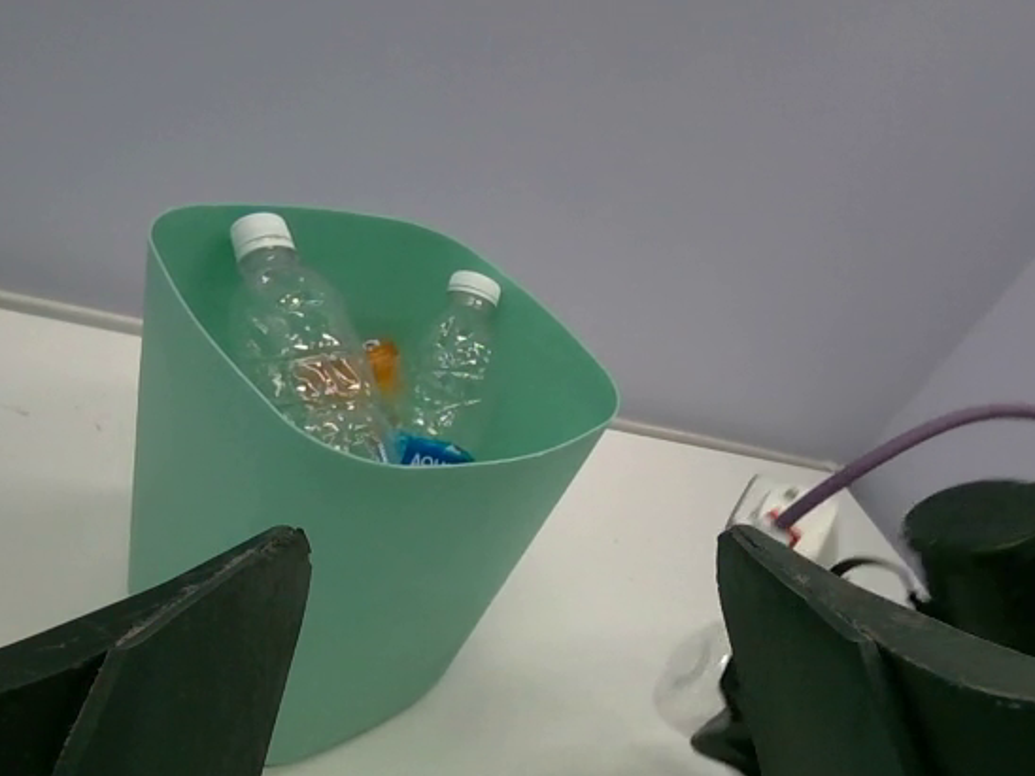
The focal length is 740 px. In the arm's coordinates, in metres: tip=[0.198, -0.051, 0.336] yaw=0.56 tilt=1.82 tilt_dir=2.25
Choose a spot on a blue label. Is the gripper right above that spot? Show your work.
Blue label: pixel (420, 448)
Where the gripper would land: below the picture
Gap right in the picture ≈ -0.004 m
Gap up in the picture ≈ 0.230 m
Picture right, in the arm's axes = (cos(yaw), sin(yaw)) = (cos(0.56), sin(0.56)) = (0.847, 0.531)
Picture up, in the arm's axes = (-sin(yaw), cos(yaw)) = (-0.531, 0.847)
Move = gap right · picture right + gap up · picture up = -0.004 · (0.847, 0.531) + 0.230 · (-0.531, 0.847) = (-0.126, 0.193) m
New position = tip + move = (0.198, -0.051) + (-0.126, 0.193) = (0.072, 0.142) m
Length of the move = √((-0.126)² + 0.193²) = 0.230 m
Lined up (within 0.02 m)? 0.230 ≥ 0.02, so no
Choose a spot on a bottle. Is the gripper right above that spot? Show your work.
Bottle: pixel (446, 397)
Where the gripper would land: below the picture
Gap right in the picture ≈ 0.002 m
Gap up in the picture ≈ 0.269 m
Picture right, in the arm's axes = (cos(yaw), sin(yaw)) = (cos(0.56), sin(0.56)) = (0.847, 0.531)
Picture up, in the arm's axes = (-sin(yaw), cos(yaw)) = (-0.531, 0.847)
Move = gap right · picture right + gap up · picture up = 0.002 · (0.847, 0.531) + 0.269 · (-0.531, 0.847) = (-0.141, 0.229) m
New position = tip + move = (0.198, -0.051) + (-0.141, 0.229) = (0.057, 0.178) m
Length of the move = √((-0.141)² + 0.229²) = 0.269 m
Lined up (within 0.02 m)? 0.269 ≥ 0.02, so no
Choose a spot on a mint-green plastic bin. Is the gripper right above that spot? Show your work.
Mint-green plastic bin: pixel (416, 546)
Where the gripper would land: below the picture
Gap right in the picture ≈ 0.001 m
Gap up in the picture ≈ 0.127 m
Picture right, in the arm's axes = (cos(yaw), sin(yaw)) = (cos(0.56), sin(0.56)) = (0.847, 0.531)
Picture up, in the arm's axes = (-sin(yaw), cos(yaw)) = (-0.531, 0.847)
Move = gap right · picture right + gap up · picture up = 0.001 · (0.847, 0.531) + 0.127 · (-0.531, 0.847) = (-0.067, 0.108) m
New position = tip + move = (0.198, -0.051) + (-0.067, 0.108) = (0.131, 0.057) m
Length of the move = √((-0.067)² + 0.108²) = 0.127 m
Lined up (within 0.02 m)? 0.127 ≥ 0.02, so no
